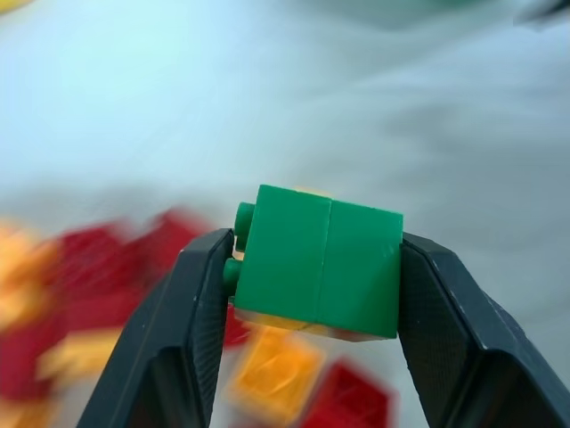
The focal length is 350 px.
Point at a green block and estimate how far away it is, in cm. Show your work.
Pixel: (321, 262)
Opposite edges: (239, 244), (398, 276)
Apparent size = sqrt((398 - 239)^2 + (276 - 244)^2) = 162 px
Actual size: about 4.2 cm
Distance from the camera = focal length * actual size / apparent size = 350 * 4.2 / 162 = 9.1 cm
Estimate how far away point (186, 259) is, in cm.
7.8
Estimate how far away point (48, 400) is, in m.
0.140
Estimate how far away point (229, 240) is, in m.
0.096
